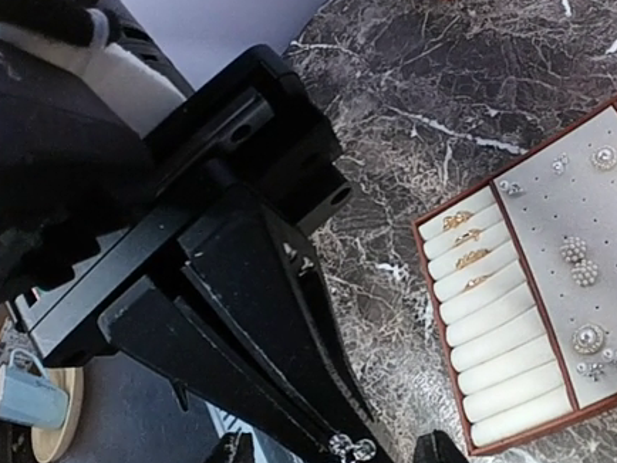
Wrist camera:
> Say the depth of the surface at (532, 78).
~31.5 cm
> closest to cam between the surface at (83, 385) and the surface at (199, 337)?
the surface at (199, 337)
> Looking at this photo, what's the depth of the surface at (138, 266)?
~10.6 cm
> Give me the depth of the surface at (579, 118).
~27.6 cm
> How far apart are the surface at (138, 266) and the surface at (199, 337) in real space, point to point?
~2.1 cm
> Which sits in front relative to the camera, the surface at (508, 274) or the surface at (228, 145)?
the surface at (228, 145)
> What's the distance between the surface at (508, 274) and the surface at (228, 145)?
~19.1 cm
